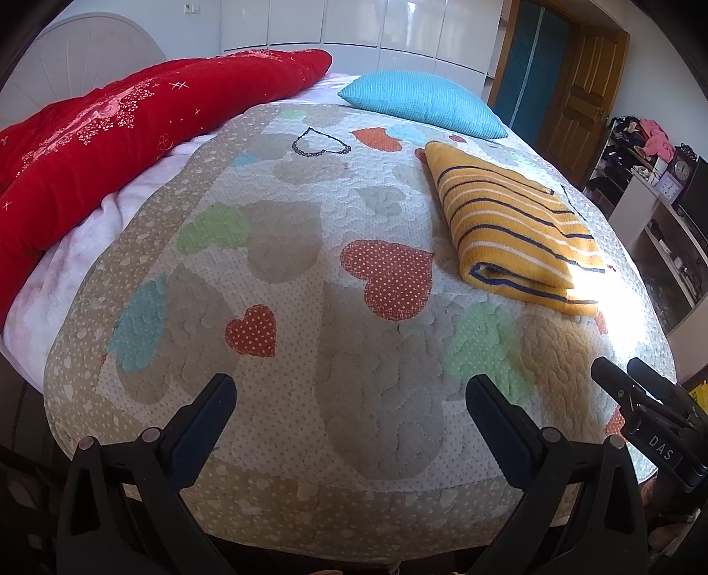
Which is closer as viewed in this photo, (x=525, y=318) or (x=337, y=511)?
(x=337, y=511)

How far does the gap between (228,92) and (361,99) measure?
12.21 inches

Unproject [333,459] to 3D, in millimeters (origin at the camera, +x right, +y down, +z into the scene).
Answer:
(-11, 100, 143)

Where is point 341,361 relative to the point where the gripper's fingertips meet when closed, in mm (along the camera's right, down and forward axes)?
(-6, 10, 53)

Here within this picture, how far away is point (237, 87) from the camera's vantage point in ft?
1.486

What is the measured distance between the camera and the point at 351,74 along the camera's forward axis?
5.113 feet

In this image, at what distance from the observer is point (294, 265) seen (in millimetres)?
238

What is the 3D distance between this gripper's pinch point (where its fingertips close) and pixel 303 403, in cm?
5.4

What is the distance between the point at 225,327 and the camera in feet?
0.616

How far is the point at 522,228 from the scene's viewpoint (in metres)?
0.215

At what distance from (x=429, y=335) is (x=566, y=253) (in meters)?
0.182

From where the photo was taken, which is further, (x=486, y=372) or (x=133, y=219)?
(x=133, y=219)

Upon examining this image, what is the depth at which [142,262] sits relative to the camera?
0.713 feet

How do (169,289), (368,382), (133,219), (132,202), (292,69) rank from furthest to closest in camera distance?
(292,69) > (132,202) > (133,219) > (169,289) > (368,382)

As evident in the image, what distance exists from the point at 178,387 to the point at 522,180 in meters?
0.436

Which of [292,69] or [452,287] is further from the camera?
[292,69]

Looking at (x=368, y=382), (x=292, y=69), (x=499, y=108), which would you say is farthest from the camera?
(x=499, y=108)

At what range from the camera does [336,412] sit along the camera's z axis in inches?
6.30

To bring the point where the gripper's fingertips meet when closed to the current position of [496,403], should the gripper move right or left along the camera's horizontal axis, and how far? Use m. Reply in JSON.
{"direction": "right", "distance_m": 0.053}

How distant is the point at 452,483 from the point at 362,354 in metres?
0.112

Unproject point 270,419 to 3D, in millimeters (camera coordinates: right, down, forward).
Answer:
(-50, 77, 152)

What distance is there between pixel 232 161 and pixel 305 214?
19.1cm

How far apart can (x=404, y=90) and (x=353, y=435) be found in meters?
0.688

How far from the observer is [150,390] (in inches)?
5.69

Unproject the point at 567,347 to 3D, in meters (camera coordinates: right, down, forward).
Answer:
(0.216, 0.052, 0.206)

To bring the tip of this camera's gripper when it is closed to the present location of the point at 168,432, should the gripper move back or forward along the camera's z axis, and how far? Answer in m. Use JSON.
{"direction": "back", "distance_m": 0.068}

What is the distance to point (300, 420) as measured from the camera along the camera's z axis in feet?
0.506
